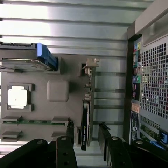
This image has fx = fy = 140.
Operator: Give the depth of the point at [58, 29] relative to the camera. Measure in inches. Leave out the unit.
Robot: 12.8
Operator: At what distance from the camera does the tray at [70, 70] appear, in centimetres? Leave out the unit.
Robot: 32.4
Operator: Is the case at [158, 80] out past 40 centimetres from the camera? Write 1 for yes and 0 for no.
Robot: 0
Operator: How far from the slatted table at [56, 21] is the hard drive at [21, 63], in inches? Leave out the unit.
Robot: 7.3
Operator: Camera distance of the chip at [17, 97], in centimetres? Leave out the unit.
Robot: 30.1
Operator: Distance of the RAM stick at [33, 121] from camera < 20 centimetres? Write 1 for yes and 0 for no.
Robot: 0
